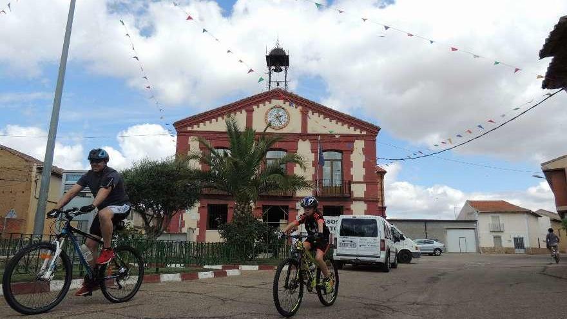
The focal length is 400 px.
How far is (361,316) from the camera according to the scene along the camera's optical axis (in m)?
5.12

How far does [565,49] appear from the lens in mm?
9211

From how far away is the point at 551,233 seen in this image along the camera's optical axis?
725 inches

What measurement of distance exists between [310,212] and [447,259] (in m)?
22.9

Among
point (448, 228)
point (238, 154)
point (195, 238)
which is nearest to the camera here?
point (238, 154)

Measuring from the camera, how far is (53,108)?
8.59 meters

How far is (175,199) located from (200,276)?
8.32m

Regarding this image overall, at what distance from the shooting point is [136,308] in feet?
16.4

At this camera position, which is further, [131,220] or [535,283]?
[131,220]

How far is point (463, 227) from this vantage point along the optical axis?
45.8 metres

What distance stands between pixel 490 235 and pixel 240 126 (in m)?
34.0

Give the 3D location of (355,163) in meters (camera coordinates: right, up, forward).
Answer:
(4.71, -0.25, 26.28)

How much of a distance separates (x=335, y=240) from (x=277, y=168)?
12.2 ft

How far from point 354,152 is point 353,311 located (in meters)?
21.5

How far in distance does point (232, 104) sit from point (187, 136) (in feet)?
11.8

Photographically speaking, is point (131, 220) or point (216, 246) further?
point (131, 220)

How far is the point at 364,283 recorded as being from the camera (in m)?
9.20

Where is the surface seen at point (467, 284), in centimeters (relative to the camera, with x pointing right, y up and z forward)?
(419, -285, 922)

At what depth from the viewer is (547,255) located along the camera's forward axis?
35438 millimetres

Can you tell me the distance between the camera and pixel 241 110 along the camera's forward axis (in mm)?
26766

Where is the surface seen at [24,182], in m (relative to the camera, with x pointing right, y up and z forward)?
(-17.66, -1.54, 27.62)

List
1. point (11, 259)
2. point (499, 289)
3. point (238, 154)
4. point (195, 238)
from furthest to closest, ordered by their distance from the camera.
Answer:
point (195, 238)
point (238, 154)
point (499, 289)
point (11, 259)

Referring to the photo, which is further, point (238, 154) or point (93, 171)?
point (238, 154)
